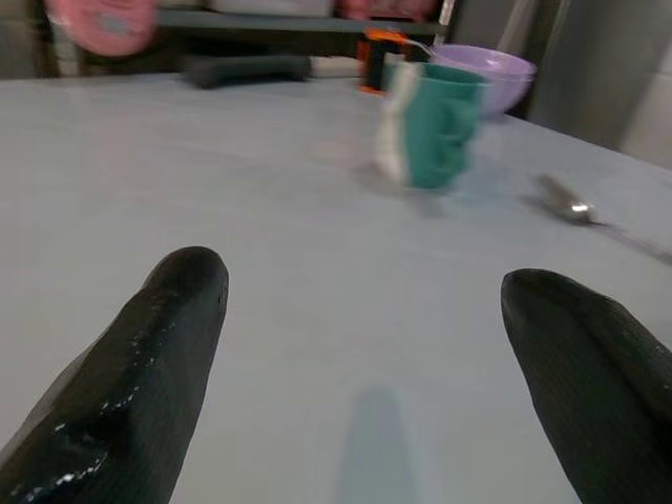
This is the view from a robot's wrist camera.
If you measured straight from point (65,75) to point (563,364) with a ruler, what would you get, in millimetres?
550 millimetres
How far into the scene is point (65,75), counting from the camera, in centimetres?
45.7 centimetres
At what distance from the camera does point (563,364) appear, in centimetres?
7.5 centimetres
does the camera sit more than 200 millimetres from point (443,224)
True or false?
true
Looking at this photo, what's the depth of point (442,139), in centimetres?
32.5 centimetres
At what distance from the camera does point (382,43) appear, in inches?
24.6 inches
